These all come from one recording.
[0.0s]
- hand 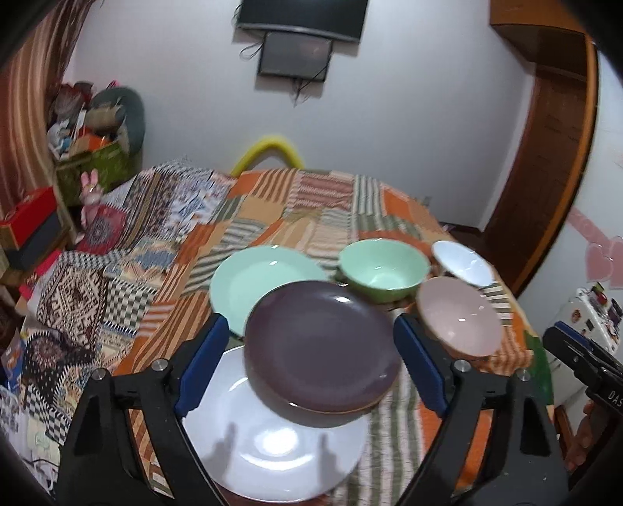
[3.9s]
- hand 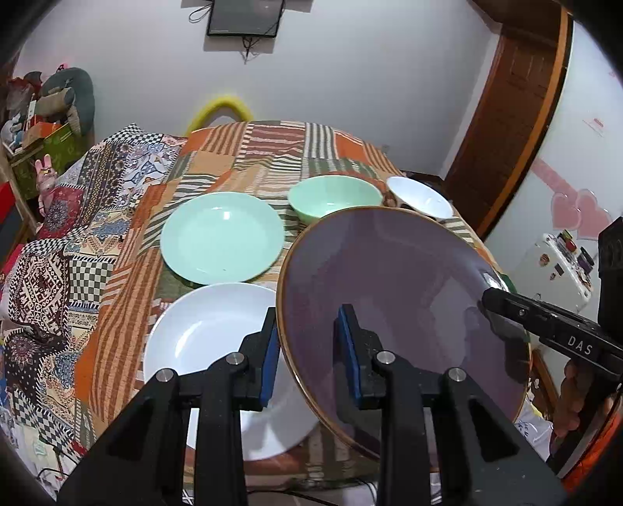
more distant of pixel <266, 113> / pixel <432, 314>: pixel <266, 113>
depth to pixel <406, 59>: 1227 millimetres
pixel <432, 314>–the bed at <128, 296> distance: 379 millimetres
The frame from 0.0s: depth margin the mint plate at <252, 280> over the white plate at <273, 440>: 182 millimetres
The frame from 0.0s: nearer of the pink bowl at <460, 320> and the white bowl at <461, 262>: the pink bowl
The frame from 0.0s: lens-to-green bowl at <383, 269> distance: 417 millimetres
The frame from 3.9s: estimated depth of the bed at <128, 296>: 274 millimetres
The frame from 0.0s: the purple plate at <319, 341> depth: 280 millimetres
